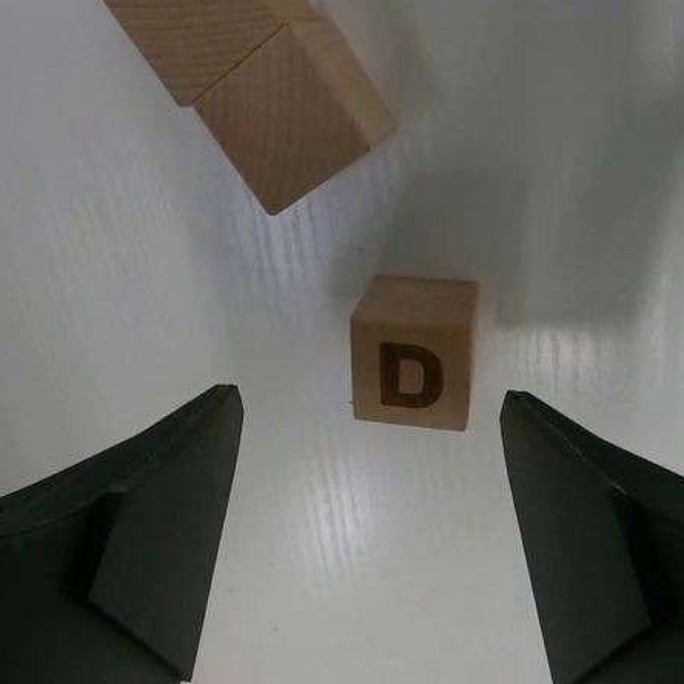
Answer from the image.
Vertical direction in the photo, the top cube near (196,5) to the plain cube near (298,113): down.
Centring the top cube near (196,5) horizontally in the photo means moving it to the right.
